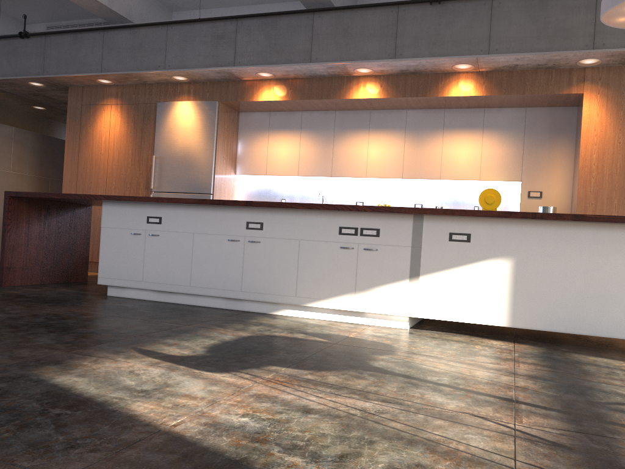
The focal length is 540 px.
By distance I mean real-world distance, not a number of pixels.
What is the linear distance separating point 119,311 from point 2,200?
544 cm

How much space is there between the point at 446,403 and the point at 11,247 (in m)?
4.99

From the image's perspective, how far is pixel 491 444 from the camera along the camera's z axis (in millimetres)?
1834

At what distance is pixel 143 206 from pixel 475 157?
13.0 ft

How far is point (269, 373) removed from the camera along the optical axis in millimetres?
2607

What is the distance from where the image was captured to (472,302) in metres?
4.11

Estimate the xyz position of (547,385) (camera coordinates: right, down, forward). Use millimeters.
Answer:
(1075, 702, 2737)

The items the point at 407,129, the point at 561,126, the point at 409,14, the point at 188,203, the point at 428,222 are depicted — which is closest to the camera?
the point at 428,222

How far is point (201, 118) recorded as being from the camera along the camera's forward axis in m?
7.24

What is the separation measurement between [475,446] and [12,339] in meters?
2.55

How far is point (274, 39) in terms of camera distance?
21.2 feet

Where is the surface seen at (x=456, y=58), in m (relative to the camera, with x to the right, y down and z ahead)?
(1.30, -2.02, 5.82)

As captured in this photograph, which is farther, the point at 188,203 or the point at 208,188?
the point at 208,188

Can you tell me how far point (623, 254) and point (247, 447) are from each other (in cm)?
318

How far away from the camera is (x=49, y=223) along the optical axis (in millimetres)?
5932

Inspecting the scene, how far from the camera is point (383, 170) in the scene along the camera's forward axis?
7070 mm

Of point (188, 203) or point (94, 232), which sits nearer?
point (188, 203)

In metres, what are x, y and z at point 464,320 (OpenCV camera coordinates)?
(0.99, 0.56, 4.13)

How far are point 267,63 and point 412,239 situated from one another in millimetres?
3392

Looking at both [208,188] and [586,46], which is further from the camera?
[208,188]

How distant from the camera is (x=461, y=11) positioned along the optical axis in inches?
227

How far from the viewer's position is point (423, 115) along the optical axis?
22.7 feet

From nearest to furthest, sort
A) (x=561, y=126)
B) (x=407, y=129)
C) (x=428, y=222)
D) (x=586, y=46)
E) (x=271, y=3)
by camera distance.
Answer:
(x=428, y=222), (x=586, y=46), (x=561, y=126), (x=407, y=129), (x=271, y=3)
